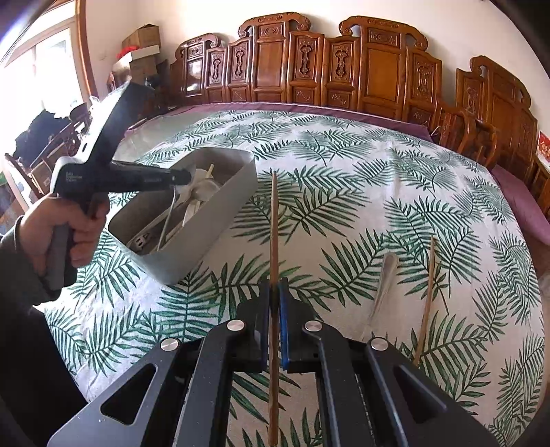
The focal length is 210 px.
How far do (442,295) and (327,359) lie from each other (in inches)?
7.98

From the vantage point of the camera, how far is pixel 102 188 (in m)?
0.13

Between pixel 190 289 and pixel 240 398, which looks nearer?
pixel 240 398

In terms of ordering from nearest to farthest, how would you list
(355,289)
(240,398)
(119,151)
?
1. (240,398)
2. (355,289)
3. (119,151)

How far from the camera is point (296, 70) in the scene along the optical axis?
1.01 metres

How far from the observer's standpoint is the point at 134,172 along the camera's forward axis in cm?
14.7

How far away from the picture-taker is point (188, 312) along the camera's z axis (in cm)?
18.6

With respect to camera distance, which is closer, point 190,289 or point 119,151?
point 190,289

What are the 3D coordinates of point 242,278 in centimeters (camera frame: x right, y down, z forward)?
(-3.2, 4.7, 21.1)

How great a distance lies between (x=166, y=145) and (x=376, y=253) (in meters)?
0.57

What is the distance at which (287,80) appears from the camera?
106.5 centimetres

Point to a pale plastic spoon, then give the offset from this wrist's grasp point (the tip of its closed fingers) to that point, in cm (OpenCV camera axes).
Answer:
(383,285), offset (11.0, 1.8, 6.1)

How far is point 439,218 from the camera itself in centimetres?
24.9

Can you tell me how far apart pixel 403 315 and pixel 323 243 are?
11.9 cm

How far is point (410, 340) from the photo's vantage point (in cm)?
14.7

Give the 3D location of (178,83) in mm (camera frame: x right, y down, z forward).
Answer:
(-851, -1321, 1400)

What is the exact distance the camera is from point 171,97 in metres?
1.50

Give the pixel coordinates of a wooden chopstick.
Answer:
[274,227]

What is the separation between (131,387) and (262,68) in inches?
60.23
